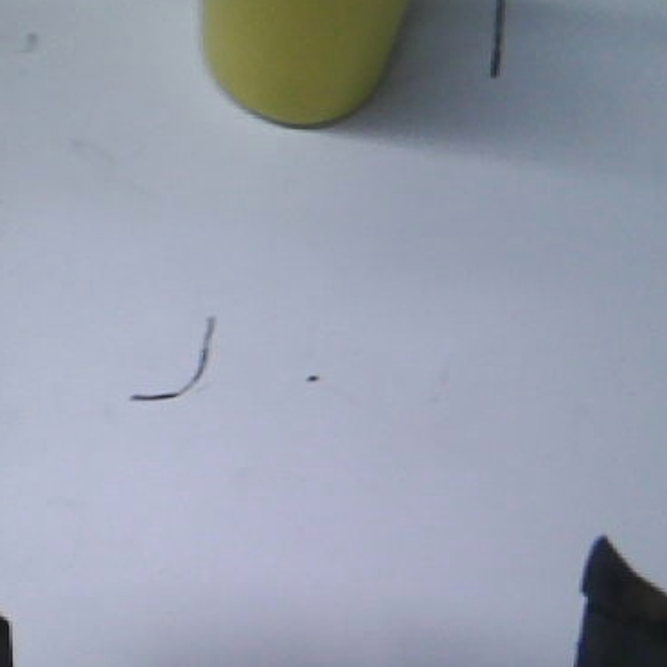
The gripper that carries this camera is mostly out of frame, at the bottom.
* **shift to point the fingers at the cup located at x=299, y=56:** Right by 4 mm, up by 74 mm
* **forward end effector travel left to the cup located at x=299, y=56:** 178 mm
